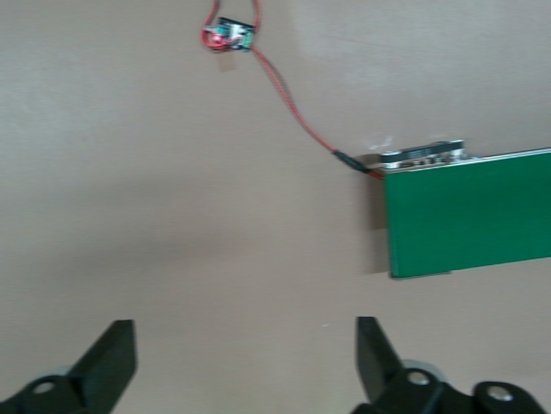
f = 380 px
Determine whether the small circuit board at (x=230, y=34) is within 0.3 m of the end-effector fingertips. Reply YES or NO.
NO
